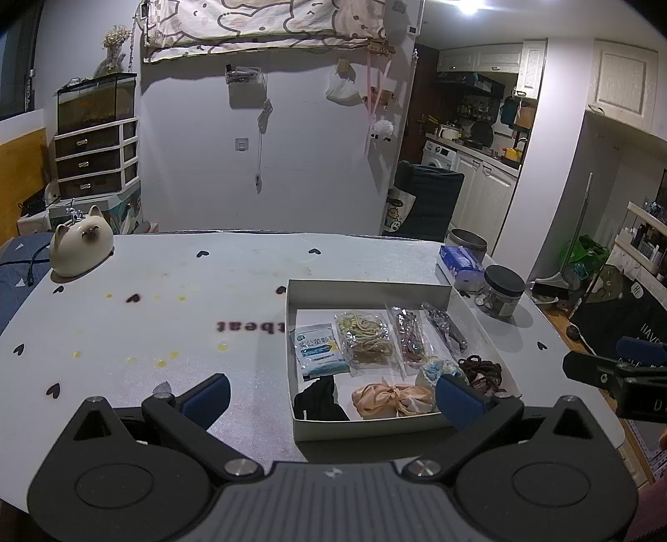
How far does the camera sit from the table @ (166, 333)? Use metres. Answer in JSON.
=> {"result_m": 0.456}
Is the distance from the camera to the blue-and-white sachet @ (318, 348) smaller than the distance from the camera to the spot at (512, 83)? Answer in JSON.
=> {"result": true}
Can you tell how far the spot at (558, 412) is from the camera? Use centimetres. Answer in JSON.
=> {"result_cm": 7.2}
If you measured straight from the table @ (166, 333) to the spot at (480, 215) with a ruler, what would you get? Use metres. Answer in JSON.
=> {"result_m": 2.479}
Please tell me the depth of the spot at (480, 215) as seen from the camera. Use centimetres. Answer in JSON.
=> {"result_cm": 228.3}
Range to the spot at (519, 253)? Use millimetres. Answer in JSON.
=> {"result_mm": 1841}
